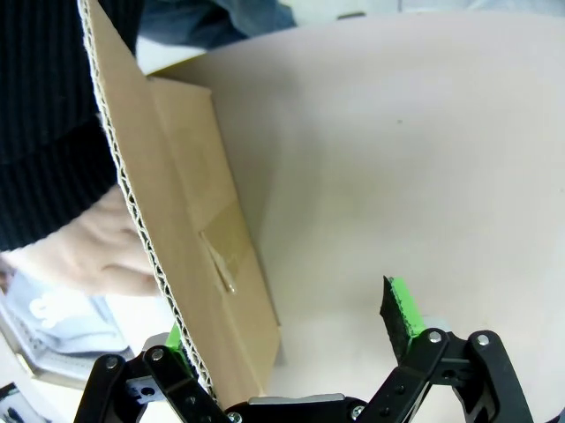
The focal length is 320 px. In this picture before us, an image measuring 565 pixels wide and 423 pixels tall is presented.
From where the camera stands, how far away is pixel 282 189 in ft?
0.932

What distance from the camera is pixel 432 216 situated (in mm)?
269

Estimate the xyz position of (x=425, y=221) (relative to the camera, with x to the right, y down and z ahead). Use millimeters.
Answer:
(127, 4, 271)

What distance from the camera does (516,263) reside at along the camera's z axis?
265 millimetres

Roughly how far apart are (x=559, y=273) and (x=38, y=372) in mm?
648

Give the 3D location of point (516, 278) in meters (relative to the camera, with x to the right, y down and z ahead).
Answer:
(0.243, 0.063, 0.269)

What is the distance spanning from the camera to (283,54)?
25.0 centimetres

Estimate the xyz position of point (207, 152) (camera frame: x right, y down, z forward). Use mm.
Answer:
(-59, -50, 243)

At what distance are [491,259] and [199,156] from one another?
28.1 centimetres

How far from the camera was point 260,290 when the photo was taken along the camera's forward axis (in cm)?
29.6

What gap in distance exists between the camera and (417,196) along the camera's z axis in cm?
26.6

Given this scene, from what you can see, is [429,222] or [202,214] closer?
[202,214]

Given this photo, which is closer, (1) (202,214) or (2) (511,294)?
(1) (202,214)

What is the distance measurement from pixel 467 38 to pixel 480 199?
0.481 ft

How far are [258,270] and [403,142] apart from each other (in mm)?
176

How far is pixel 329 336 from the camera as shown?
322mm

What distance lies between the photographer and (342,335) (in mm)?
319

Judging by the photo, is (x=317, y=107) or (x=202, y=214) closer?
(x=202, y=214)

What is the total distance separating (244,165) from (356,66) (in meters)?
0.130

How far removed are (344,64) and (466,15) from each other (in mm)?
127

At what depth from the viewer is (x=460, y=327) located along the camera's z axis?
0.295 m
